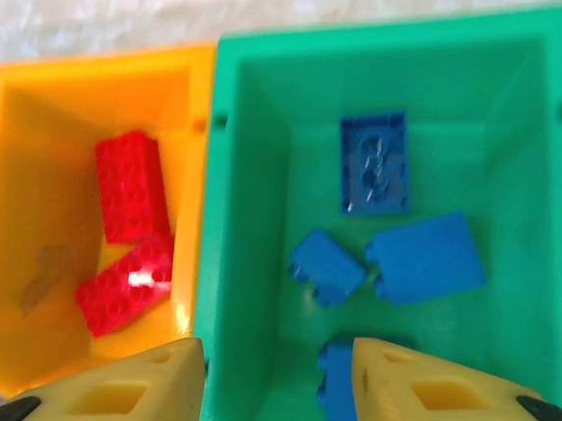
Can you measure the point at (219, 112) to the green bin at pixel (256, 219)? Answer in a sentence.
As the crow flies, the point at (219, 112) to the green bin at pixel (256, 219) is 5 cm.

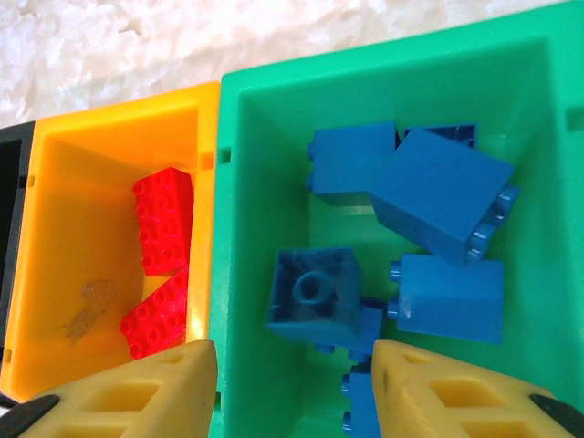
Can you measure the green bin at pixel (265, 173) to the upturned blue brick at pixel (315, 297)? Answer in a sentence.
As the crow flies, the green bin at pixel (265, 173) to the upturned blue brick at pixel (315, 297) is 6 cm.

